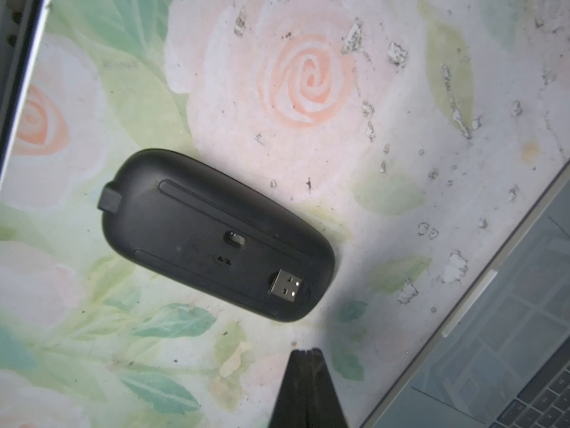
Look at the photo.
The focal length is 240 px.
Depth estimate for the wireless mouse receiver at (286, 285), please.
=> about 128 millimeters
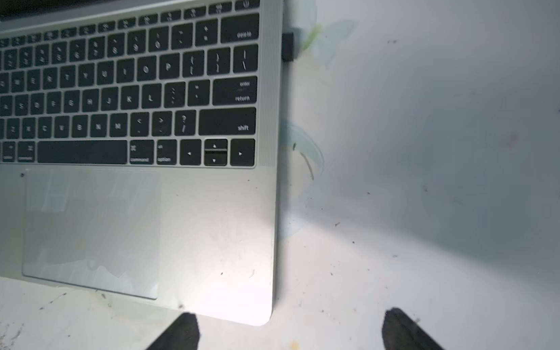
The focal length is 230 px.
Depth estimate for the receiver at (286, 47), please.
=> about 154 millimeters
